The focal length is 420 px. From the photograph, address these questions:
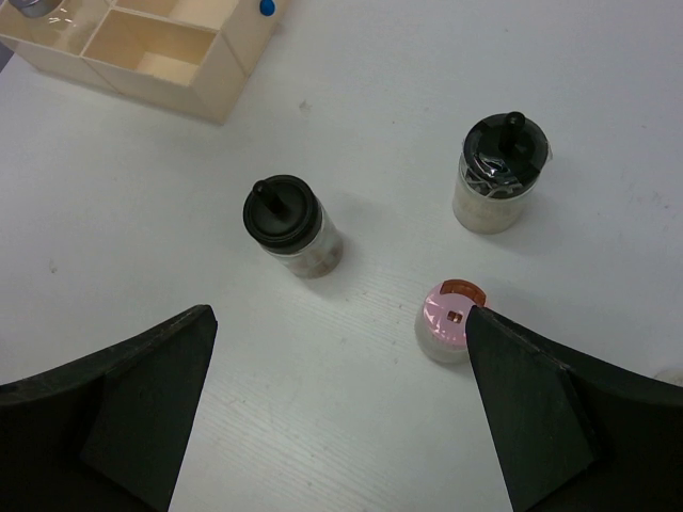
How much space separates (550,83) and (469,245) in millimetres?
198

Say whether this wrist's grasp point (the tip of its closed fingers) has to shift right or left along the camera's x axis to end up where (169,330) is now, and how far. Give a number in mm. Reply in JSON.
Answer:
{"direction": "left", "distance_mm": 47}

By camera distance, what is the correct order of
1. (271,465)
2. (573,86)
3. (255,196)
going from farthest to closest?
(573,86) → (271,465) → (255,196)

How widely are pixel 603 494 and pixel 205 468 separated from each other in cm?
40.1

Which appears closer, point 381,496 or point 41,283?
point 381,496

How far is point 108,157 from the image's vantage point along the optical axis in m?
0.526

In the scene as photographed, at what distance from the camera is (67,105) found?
1.861 ft

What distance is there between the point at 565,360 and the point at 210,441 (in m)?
0.387

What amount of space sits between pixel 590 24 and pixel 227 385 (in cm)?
53.6

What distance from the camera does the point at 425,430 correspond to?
366 mm

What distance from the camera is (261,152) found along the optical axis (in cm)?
48.2

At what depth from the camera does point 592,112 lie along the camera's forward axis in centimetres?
41.8

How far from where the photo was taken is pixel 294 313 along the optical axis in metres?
0.420

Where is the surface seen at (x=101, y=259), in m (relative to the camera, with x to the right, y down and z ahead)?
(-0.273, 0.006, 0.484)

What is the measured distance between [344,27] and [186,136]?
0.768ft

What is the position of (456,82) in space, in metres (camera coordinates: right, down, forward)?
(0.130, -0.188, 0.458)

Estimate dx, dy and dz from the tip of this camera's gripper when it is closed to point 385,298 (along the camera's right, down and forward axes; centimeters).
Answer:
(4.6, 2.1, 25.7)

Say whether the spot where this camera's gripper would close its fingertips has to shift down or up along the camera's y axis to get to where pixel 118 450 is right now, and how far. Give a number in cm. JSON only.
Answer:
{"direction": "down", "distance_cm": 2.1}

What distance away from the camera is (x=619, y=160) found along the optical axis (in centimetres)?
39.9

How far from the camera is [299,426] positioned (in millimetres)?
388

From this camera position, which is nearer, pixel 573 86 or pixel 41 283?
pixel 573 86

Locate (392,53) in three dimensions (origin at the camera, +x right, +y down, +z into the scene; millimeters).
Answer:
(63, -233, 485)

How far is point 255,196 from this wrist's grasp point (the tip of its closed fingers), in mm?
208

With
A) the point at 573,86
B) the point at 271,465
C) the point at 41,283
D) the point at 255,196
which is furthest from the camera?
the point at 41,283

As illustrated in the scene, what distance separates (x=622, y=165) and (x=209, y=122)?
1.473 feet

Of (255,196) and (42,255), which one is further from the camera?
(42,255)

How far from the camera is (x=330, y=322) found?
1.345 feet
